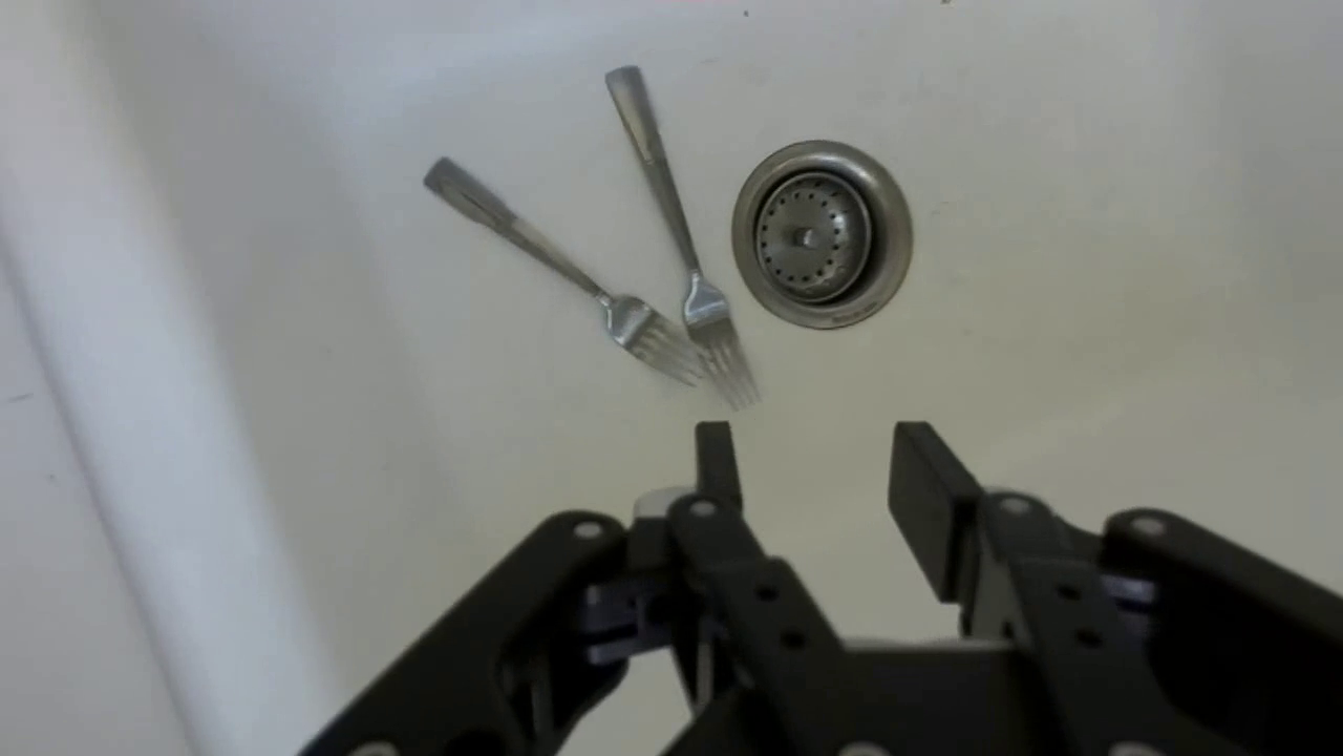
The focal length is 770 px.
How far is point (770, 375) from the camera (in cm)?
45.9
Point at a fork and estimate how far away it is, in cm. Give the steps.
Position in the image: (641, 329)
Endpoints: (428, 173), (699, 373)
Apparent span = sqrt((699 - 428)^2 + (373 - 173)^2) = 337 px
True span: about 18.7 cm
Depth = focal length * true span / apparent span = 770 * 18.7 / 337 = 42.7 cm
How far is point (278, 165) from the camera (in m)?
0.388
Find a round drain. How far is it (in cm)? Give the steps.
Position in the image: (823, 234)
Endpoints: (822, 141), (822, 328)
Apparent span = 328 - 141 = 187 px
True span: about 11.4 cm
Depth = focal length * true span / apparent span = 770 * 11.4 / 187 = 46.9 cm
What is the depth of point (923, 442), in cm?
15.5
